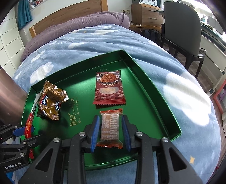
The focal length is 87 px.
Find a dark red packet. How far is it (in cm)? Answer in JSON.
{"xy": [109, 88], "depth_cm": 16.0}
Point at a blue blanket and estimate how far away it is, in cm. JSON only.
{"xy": [99, 42], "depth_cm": 30.3}
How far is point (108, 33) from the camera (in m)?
0.411
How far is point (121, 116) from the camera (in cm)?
12.9
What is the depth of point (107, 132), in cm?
10.9
